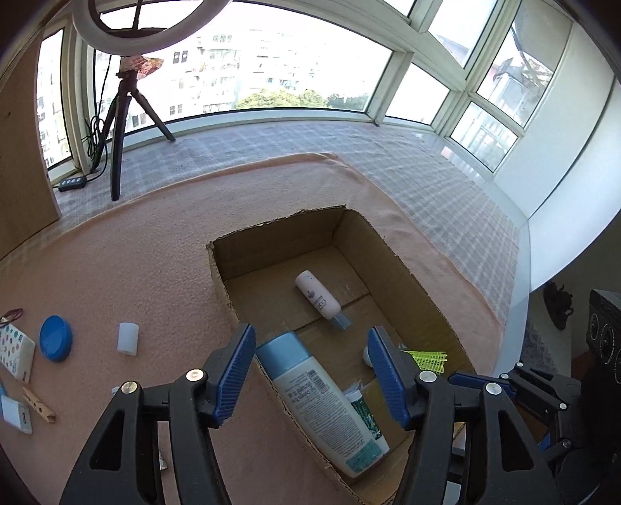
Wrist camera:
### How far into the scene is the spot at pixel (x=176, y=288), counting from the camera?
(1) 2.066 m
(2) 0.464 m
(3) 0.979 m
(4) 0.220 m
4

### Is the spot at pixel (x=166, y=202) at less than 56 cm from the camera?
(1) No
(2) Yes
2

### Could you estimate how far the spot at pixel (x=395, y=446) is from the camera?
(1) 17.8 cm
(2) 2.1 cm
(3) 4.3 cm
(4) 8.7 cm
1

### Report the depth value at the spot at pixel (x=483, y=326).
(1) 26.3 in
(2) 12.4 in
2

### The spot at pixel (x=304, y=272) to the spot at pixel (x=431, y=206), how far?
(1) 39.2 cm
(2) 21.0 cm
1

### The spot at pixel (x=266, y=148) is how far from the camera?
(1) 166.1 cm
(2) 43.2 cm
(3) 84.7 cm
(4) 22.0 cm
2

